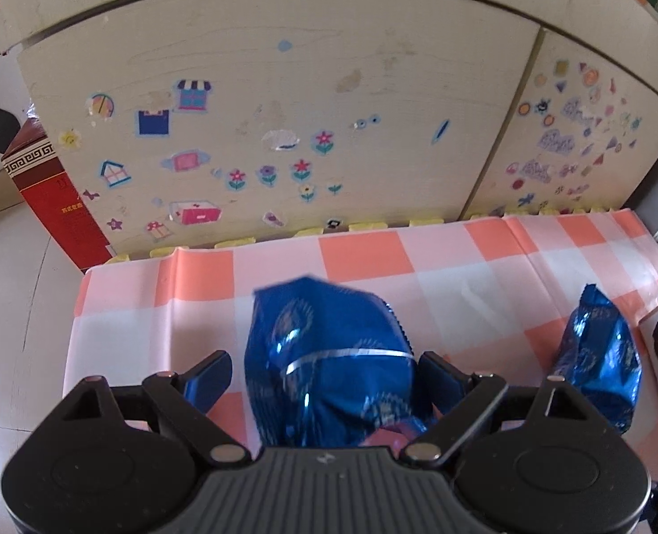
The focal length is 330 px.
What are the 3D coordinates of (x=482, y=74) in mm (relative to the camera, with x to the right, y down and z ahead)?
(83, -104, 143)

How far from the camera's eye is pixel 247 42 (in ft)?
0.379

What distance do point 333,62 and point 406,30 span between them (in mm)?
38

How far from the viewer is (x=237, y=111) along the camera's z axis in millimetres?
144

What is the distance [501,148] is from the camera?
19.2 cm

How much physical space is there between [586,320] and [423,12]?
6.71 inches

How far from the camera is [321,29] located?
0.382 feet

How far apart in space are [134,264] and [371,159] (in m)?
0.166

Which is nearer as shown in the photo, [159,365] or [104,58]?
[104,58]

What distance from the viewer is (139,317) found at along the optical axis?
171 millimetres

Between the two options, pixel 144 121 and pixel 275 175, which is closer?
pixel 144 121

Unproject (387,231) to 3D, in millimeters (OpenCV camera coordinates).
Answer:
(40, -25, 225)

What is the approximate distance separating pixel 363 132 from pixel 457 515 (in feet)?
0.561

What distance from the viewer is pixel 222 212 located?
0.198 m

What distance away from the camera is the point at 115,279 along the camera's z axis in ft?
0.612

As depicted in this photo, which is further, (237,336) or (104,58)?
(237,336)

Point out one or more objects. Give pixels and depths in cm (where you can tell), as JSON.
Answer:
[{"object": "blue packet", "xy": [329, 362]}, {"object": "checked cloth", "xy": [463, 290], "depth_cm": 19.6}]
